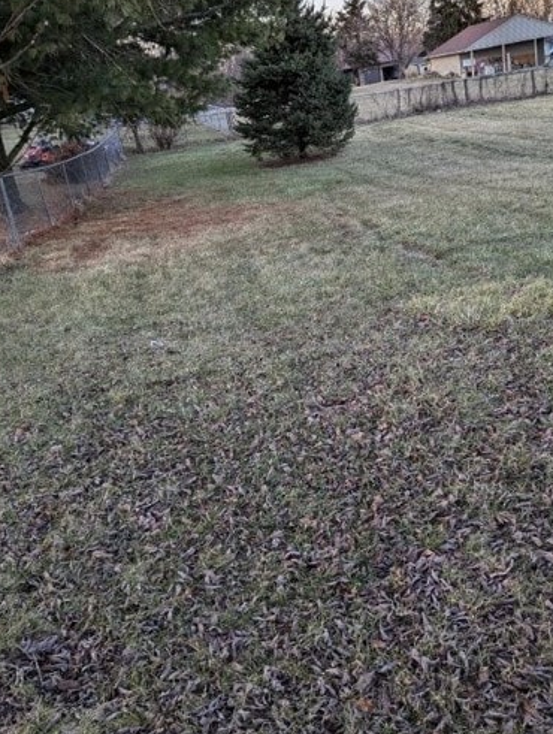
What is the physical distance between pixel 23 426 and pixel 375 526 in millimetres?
2546

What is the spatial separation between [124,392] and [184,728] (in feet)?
9.31

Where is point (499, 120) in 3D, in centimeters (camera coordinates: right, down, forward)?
(686, -758, 2001)

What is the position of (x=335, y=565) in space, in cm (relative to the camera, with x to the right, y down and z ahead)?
(25, 85, 282)

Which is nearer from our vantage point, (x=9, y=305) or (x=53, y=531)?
(x=53, y=531)

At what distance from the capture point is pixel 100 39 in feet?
30.5

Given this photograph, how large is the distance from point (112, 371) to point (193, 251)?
4.26 meters

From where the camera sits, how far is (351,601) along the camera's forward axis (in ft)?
8.58

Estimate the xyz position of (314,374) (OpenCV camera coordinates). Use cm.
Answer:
(27, 5, 462)

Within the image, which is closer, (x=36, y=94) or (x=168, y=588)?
(x=168, y=588)

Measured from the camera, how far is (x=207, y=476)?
360 centimetres

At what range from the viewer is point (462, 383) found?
13.6 ft

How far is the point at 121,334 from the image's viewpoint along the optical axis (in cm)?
602

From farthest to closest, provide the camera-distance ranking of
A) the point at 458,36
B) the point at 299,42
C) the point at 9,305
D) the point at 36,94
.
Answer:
the point at 458,36
the point at 299,42
the point at 36,94
the point at 9,305

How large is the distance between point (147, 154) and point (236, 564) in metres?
26.7

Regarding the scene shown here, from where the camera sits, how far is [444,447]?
138 inches

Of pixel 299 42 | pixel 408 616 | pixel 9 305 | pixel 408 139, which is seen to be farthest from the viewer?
pixel 408 139

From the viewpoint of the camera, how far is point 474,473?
10.7 ft

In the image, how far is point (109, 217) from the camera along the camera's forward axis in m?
13.1

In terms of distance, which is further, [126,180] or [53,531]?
[126,180]

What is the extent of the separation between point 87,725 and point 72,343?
4.13m

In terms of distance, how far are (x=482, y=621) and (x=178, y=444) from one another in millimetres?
2082

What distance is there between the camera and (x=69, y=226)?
12636 millimetres
